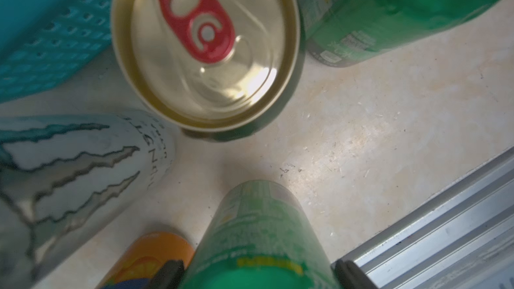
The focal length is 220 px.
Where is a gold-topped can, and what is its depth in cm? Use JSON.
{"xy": [209, 35], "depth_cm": 6.4}
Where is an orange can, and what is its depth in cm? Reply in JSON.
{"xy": [160, 246], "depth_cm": 16.8}
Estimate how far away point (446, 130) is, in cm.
18.8
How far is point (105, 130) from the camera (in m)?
0.11
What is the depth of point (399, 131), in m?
0.19
